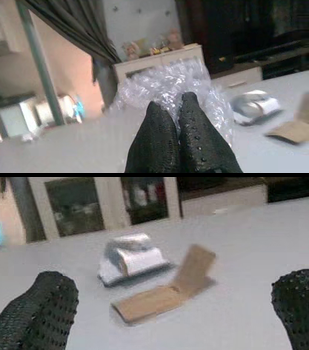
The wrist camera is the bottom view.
length (the packet at (130, 257)): 9.4 cm
